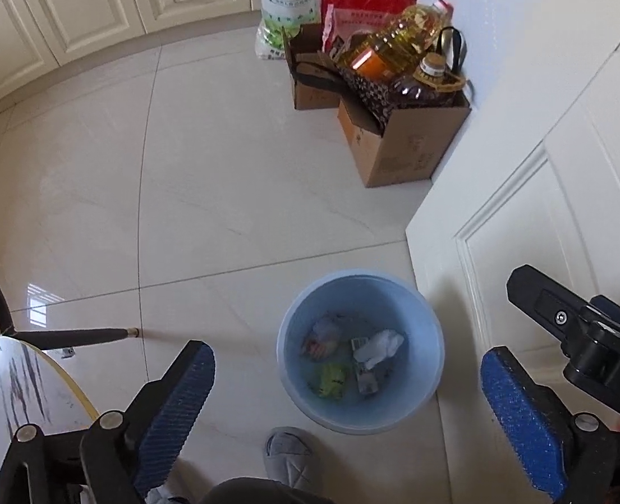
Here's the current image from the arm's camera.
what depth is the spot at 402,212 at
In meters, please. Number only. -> 0.906
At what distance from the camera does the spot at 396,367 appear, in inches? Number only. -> 26.0
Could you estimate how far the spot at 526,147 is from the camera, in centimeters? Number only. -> 34.3
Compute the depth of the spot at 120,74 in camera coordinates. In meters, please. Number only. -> 1.114
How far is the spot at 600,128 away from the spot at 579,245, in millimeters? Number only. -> 119
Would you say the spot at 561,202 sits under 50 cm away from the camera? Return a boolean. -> True
